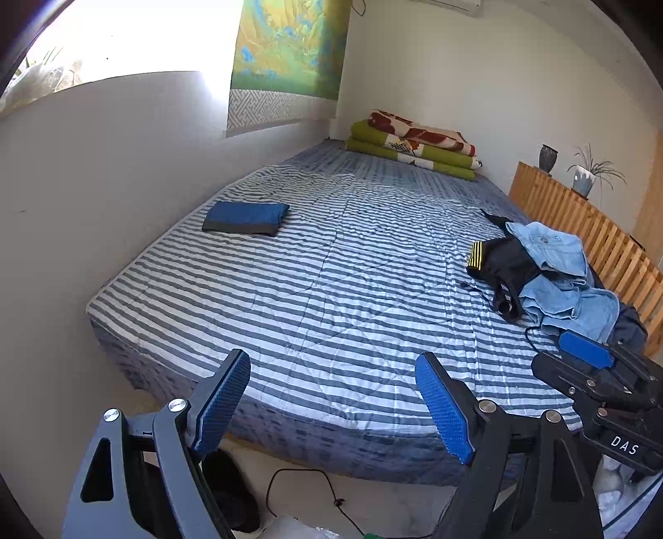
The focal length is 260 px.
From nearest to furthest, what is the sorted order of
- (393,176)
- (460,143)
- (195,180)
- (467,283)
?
1. (467,283)
2. (195,180)
3. (393,176)
4. (460,143)

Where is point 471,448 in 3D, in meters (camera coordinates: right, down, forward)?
(0.047, 0.056, 0.064)

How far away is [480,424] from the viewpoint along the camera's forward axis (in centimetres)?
7.3

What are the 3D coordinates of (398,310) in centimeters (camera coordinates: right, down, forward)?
(11.8, 5.0, 45.0)

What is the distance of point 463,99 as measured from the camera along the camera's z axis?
1.425 meters

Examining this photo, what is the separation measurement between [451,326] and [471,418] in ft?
1.298

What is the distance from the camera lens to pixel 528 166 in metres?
1.127

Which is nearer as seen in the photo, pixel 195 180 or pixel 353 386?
pixel 353 386

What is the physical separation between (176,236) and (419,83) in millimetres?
1994

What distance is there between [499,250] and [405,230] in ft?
0.941

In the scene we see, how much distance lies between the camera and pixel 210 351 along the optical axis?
1.139 feet

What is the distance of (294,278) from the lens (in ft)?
1.622

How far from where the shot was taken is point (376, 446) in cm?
31.8

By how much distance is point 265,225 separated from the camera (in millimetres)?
611

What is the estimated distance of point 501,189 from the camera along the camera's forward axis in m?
1.708

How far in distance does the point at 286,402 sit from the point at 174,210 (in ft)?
1.947

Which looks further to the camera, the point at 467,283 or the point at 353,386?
the point at 467,283

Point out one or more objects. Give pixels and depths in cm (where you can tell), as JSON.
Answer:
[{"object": "striped bed", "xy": [332, 282], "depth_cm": 49.7}, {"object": "slatted wooden board", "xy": [580, 224]}, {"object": "black cable", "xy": [298, 470]}, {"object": "dark slipper", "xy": [232, 489], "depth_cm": 47.8}, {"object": "grey band", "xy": [242, 228]}]
